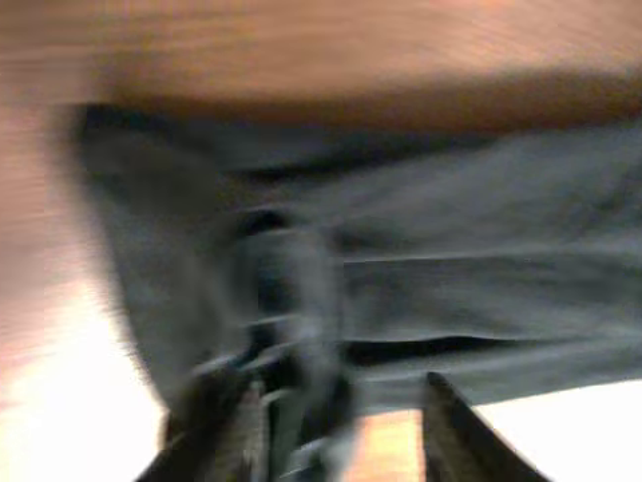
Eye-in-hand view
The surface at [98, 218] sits 7.2 inches from the camera.
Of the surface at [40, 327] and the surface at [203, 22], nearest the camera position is the surface at [203, 22].
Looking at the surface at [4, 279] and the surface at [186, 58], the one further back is the surface at [4, 279].
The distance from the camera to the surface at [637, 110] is 6.7 inches.
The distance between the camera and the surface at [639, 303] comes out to 7.0 inches.
